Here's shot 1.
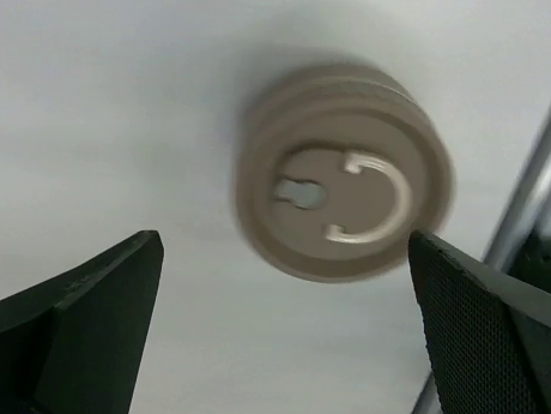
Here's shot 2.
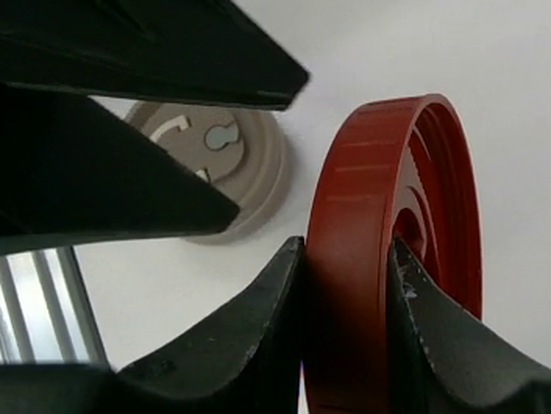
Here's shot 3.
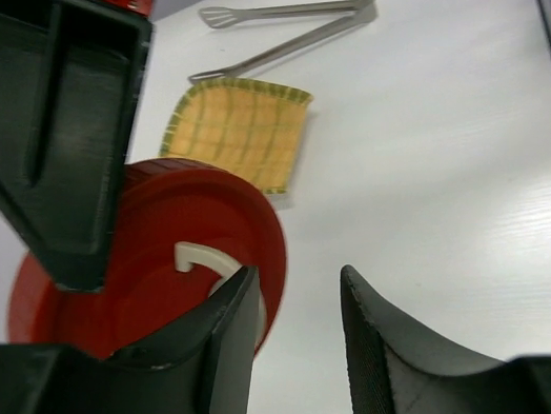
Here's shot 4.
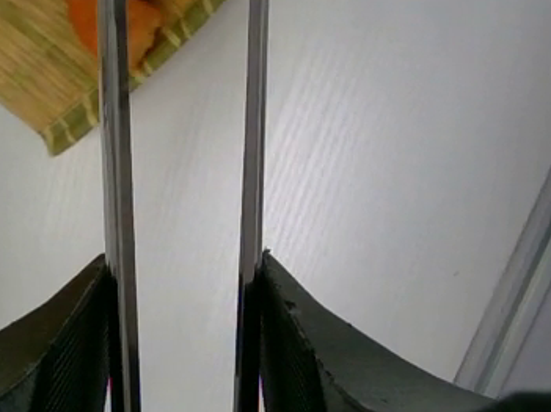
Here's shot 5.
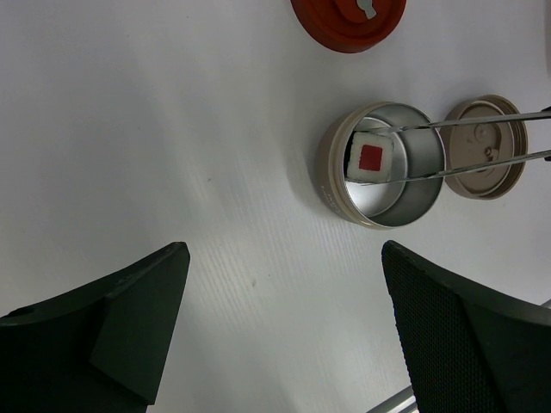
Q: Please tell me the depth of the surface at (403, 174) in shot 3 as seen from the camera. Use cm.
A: Roughly 44 centimetres from the viewpoint.
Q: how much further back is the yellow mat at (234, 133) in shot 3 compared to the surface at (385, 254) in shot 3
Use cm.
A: Just about 14 centimetres.
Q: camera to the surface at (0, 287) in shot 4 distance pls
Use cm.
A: Its depth is about 37 centimetres.
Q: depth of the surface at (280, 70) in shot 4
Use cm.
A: Close to 34 centimetres.
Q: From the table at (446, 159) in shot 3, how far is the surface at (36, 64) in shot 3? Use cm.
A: It's about 39 centimetres.
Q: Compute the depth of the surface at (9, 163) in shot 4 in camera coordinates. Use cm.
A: Estimated at 35 centimetres.
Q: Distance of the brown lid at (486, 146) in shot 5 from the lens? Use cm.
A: Around 39 centimetres.
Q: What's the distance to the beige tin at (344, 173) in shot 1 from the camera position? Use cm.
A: It's about 23 centimetres away.
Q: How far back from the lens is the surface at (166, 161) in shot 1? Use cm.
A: About 30 centimetres.
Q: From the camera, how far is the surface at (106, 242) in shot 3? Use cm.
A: The depth is 12 centimetres.
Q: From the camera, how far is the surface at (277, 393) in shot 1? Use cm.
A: Maybe 44 centimetres.
